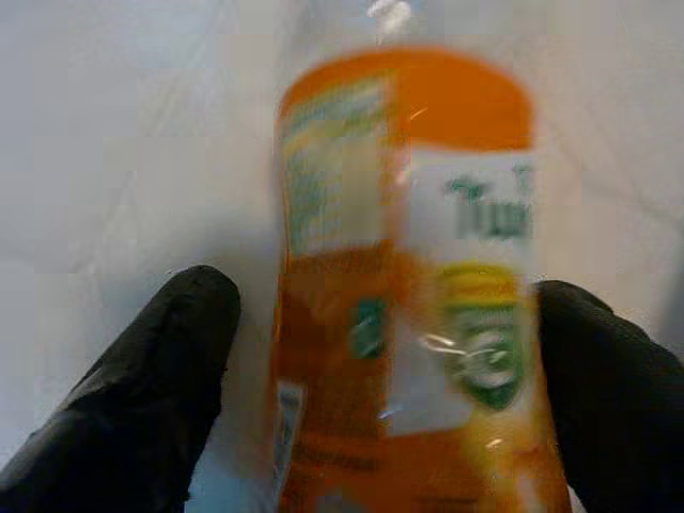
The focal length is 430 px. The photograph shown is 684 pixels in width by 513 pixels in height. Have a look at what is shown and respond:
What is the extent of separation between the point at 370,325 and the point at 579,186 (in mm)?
91

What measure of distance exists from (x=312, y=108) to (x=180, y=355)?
49 mm

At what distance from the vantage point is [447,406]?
0.218 feet

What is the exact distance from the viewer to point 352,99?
0.248 feet

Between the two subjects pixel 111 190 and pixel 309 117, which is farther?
pixel 111 190

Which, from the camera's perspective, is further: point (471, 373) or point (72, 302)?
point (72, 302)

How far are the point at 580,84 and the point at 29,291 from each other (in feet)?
0.529

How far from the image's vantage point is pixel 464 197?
72 mm

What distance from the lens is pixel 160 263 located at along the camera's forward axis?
0.106m

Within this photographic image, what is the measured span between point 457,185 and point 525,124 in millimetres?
22

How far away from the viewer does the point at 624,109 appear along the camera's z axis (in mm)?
135

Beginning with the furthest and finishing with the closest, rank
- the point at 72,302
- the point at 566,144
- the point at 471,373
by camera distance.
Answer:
the point at 566,144
the point at 72,302
the point at 471,373

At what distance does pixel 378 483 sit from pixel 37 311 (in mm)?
88

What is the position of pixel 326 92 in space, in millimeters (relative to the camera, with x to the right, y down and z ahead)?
(-3, -29, 78)

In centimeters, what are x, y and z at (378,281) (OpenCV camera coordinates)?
(0.6, 0.5, 7.0)

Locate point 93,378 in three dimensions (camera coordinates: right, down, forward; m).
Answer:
(-0.035, 0.018, 0.061)

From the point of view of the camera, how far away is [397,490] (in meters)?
0.064

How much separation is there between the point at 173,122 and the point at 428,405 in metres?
0.092

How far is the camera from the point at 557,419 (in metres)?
0.079

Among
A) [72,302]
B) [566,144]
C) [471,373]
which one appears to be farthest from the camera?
[566,144]

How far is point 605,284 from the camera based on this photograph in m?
0.120

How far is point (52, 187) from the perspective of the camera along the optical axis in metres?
0.105
